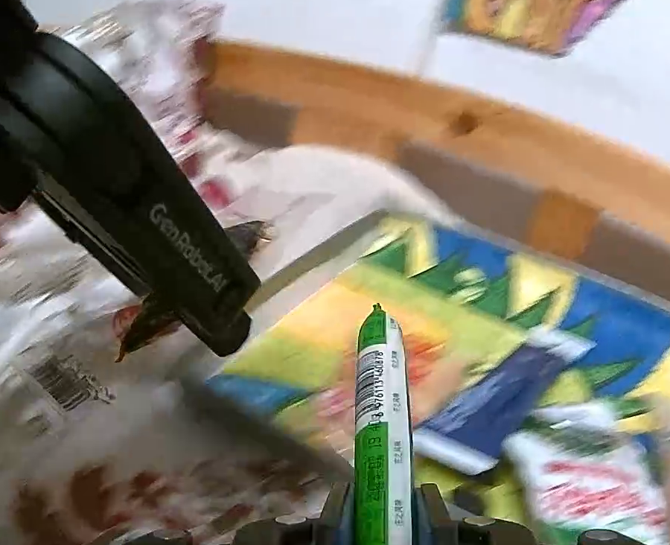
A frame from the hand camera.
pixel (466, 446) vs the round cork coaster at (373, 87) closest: not in frame
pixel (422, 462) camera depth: 26.9 centimeters
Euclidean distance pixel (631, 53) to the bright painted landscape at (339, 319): 34.9 centimeters
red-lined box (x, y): can't see any red-lined box
